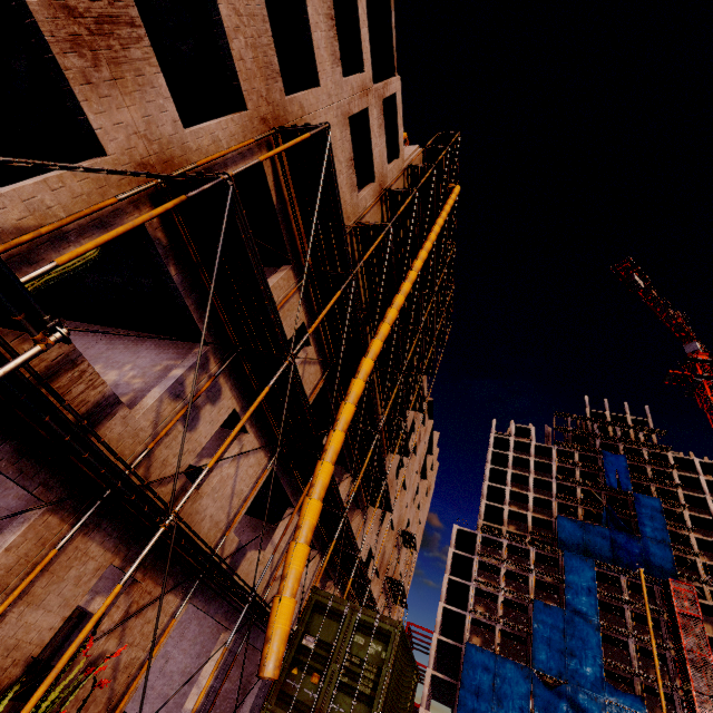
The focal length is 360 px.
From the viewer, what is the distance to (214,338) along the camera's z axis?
847 centimetres

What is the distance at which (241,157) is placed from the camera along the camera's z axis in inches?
333

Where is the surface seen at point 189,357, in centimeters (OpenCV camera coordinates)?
(-381, 1, 815)

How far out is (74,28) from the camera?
5117mm

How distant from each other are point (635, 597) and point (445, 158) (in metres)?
68.2

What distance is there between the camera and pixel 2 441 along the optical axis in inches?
198

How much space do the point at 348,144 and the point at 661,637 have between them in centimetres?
6951

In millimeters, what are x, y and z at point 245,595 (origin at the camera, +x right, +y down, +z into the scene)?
(-2609, 5624, 8391)

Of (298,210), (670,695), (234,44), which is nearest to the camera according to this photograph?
(234,44)

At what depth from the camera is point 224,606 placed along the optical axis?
10.3 meters

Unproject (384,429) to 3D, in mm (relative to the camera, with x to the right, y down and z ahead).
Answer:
(1833, 4708, 23000)

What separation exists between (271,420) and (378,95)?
14329mm

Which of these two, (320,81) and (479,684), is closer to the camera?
(320,81)

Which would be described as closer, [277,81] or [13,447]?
[13,447]

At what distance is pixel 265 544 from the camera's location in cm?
1705

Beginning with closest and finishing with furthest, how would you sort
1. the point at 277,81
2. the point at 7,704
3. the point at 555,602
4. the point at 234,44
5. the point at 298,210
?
the point at 7,704 → the point at 234,44 → the point at 277,81 → the point at 298,210 → the point at 555,602

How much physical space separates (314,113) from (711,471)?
9483cm

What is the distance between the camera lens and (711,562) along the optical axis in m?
58.8

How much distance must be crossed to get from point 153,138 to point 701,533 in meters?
91.4

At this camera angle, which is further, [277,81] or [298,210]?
[298,210]

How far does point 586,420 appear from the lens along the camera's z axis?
252 ft

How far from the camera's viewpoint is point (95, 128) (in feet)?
18.2

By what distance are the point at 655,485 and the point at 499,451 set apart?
2684 centimetres
